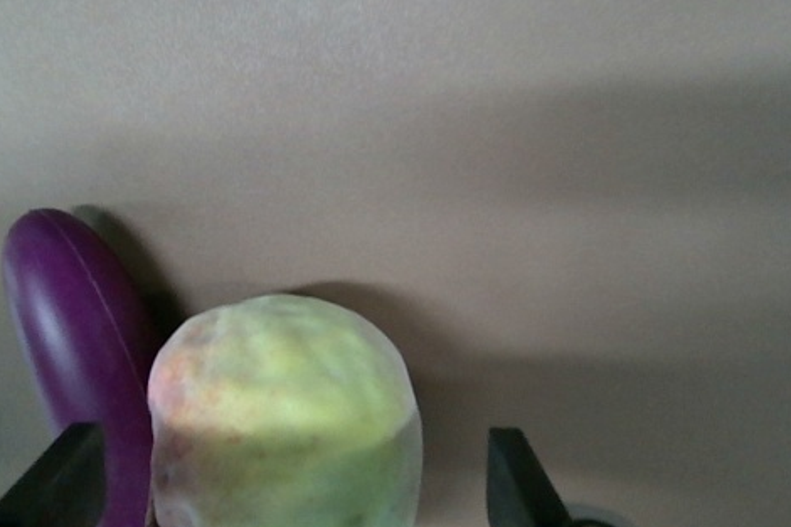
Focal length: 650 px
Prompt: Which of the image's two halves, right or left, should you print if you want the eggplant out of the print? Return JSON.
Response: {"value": "right"}

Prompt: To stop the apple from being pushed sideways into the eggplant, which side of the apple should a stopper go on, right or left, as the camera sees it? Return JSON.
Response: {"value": "left"}

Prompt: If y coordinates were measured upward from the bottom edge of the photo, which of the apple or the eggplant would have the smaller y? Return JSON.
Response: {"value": "the apple"}

